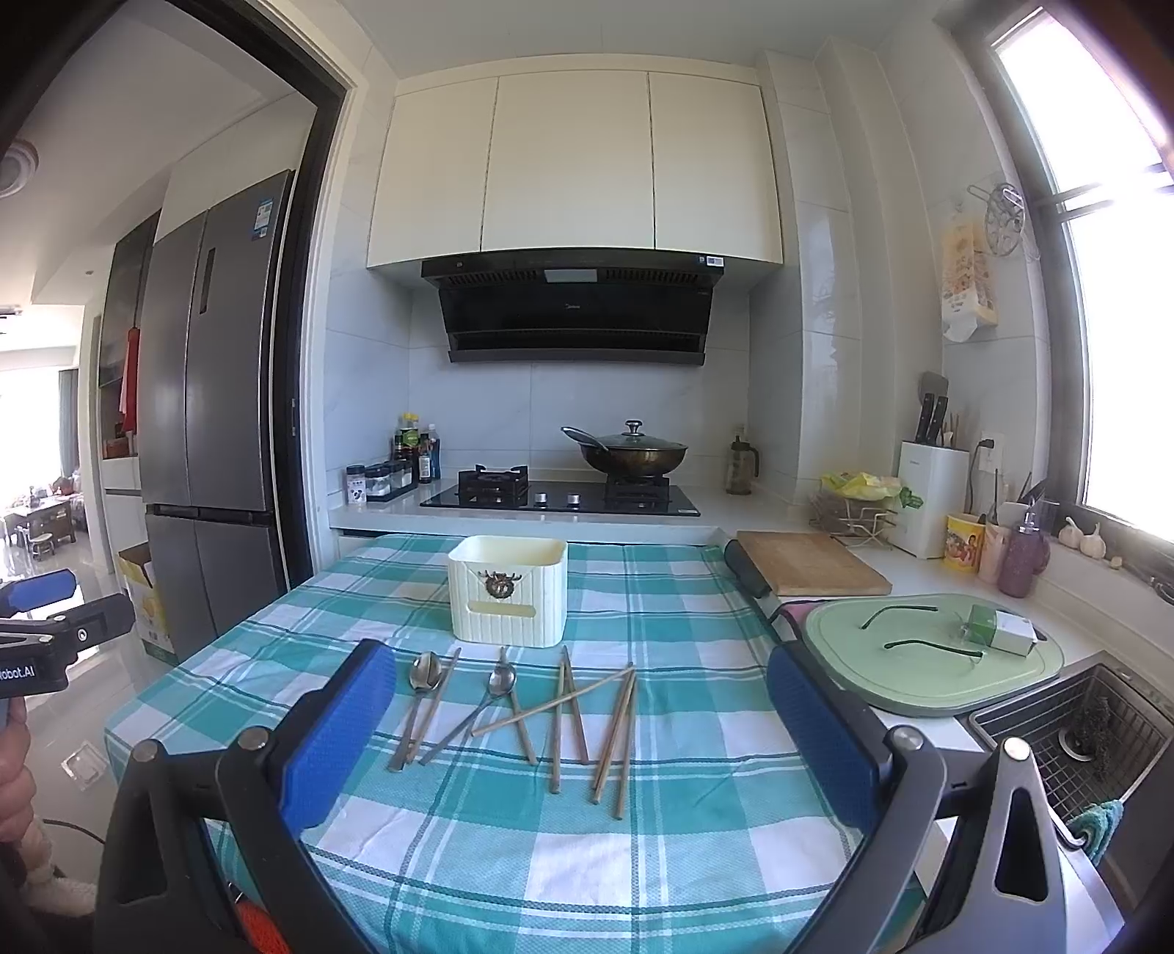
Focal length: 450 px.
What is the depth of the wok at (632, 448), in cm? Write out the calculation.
True span ~ 30.3 cm
Opposite edges: (580, 448), (687, 448)
Apparent span = 687 - 580 = 107 px
Depth = focal length * true span / apparent span = 450 * 30.3 / 107 = 127.4 cm
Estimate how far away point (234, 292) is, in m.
0.930
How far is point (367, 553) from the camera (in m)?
0.958
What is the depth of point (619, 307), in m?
1.321
